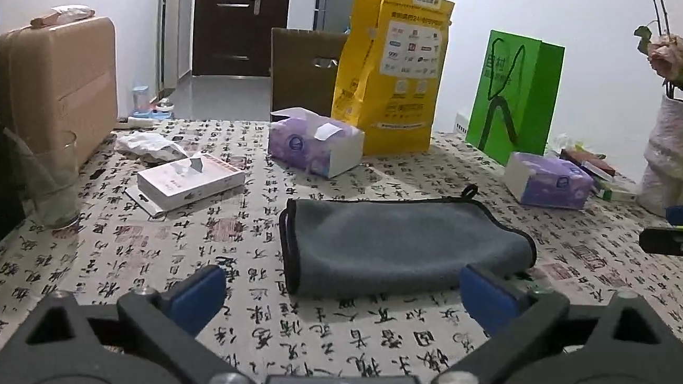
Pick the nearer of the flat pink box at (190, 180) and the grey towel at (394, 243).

the grey towel

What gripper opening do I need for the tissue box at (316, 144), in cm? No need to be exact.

approximately 9 centimetres

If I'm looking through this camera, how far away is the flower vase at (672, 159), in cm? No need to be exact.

approximately 57 centimetres

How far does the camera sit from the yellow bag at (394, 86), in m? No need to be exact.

approximately 0.66 metres

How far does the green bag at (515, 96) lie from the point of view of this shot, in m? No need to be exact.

approximately 0.73 metres

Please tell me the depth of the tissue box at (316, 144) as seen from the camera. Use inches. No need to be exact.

approximately 24 inches

